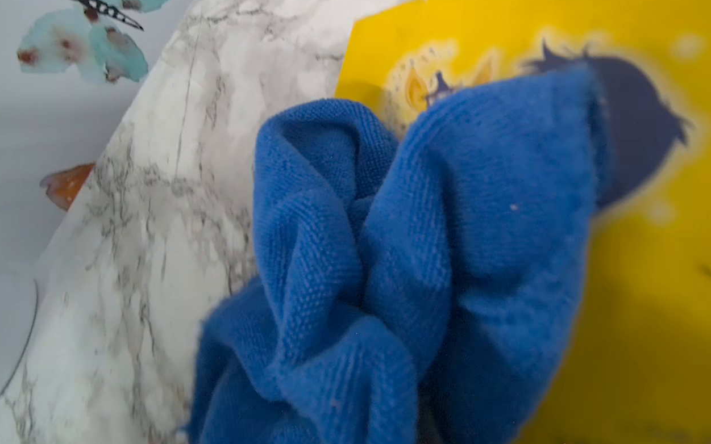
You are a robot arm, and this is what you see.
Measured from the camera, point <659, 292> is 8.1cm away.
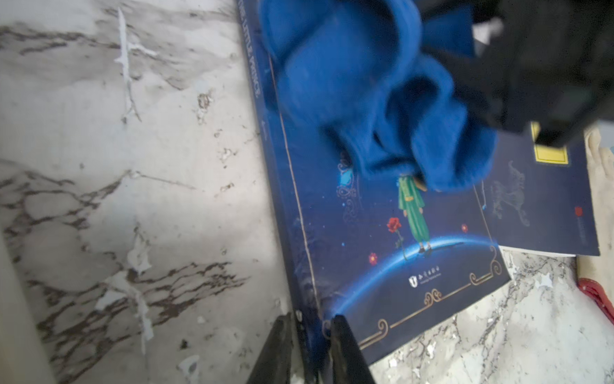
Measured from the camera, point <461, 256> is 14.1cm away.
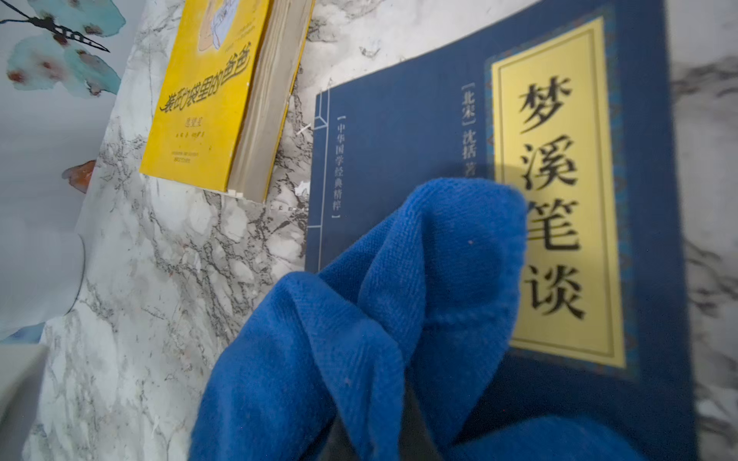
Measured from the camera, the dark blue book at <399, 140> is 11.6cm away.
